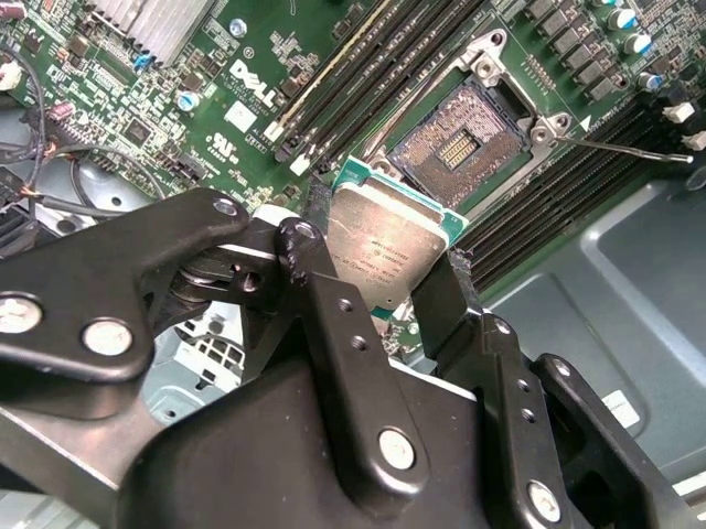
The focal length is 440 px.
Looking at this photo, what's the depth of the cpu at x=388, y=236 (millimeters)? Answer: It's 144 mm away.
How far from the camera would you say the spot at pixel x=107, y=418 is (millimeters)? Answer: 62 mm or so.
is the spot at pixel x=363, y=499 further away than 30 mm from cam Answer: yes
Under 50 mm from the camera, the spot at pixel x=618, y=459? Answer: no
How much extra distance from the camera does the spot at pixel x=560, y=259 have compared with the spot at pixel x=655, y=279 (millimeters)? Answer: 49 mm more distance.
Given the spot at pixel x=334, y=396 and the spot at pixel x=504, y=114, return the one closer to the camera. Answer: the spot at pixel x=334, y=396
